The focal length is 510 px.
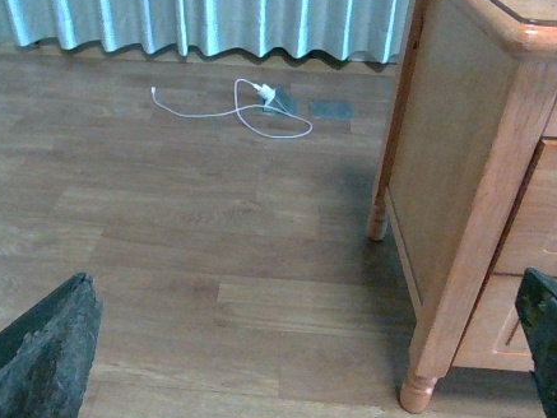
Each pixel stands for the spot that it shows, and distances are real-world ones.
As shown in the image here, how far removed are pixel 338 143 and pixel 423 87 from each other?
2.182ft

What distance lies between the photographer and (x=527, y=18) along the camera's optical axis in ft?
1.260

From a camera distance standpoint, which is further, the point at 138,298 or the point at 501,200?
the point at 138,298

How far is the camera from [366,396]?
2.352ft

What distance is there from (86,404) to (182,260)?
31.5cm

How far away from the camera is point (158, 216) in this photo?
1.031 m

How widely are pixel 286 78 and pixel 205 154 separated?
59.3cm

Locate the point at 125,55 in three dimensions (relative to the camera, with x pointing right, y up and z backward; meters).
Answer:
(-0.553, 0.555, -1.793)

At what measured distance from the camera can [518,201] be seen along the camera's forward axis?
0.476 m

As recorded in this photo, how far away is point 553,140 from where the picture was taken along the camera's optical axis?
0.440 meters

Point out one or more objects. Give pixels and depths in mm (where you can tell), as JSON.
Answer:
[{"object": "wooden floor", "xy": [163, 249], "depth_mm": 951}, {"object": "white cord", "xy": [241, 105]}]

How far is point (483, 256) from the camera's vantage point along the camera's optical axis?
1.686 feet

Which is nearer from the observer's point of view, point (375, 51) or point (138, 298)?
point (138, 298)

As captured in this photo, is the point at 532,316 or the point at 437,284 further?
the point at 437,284

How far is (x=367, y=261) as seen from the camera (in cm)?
95.9

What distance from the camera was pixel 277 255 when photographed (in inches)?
37.61

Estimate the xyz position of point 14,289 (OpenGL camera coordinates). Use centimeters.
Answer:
(-44.7, -13.7, -84.1)

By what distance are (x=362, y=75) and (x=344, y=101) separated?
26.0 cm
